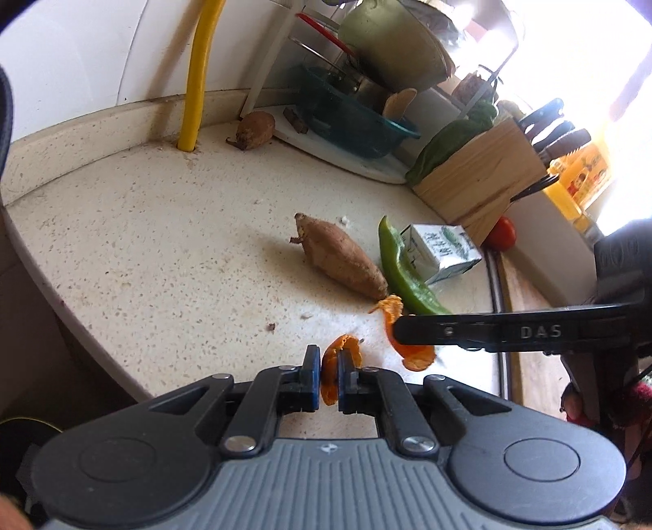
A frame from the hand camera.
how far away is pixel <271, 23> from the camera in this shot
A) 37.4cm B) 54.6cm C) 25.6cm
C
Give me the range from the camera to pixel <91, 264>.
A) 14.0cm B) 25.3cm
A
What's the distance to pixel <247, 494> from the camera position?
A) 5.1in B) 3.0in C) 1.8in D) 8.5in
C
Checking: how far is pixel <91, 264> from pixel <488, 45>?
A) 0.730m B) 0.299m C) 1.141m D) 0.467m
A
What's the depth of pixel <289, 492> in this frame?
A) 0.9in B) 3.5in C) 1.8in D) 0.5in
C
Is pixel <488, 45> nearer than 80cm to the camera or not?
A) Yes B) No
A
